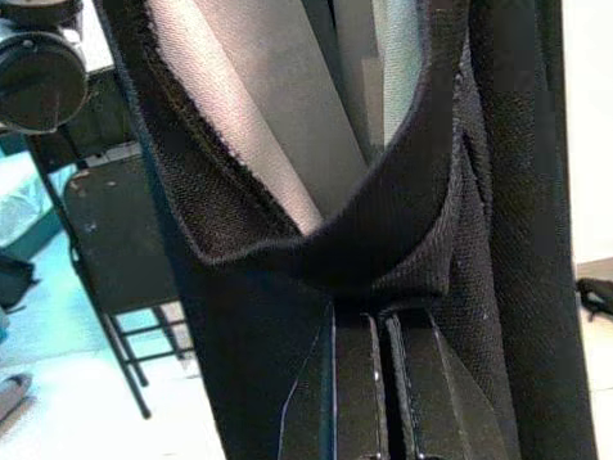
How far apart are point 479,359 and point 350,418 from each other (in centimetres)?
4.9

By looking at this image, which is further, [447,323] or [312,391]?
[447,323]

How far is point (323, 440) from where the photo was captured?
67 millimetres

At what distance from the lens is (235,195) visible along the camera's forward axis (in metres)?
0.110

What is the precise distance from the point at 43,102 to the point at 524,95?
362mm

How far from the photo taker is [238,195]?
0.110 metres

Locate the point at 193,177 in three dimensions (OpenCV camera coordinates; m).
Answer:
(-0.023, -0.011, 0.107)

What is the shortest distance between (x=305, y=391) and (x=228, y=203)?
0.048m

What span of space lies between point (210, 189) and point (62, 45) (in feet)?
1.046

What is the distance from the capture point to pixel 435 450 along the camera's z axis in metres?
0.064

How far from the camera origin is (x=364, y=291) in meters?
0.087

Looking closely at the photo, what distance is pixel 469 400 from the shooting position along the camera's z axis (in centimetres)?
7.2

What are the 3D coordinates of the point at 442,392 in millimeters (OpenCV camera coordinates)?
(19, 23, 71)

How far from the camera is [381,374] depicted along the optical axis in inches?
2.97

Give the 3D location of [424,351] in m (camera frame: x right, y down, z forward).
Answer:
(0.018, 0.019, 0.079)

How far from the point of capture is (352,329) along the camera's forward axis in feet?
0.270

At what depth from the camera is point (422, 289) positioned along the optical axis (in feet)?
0.284
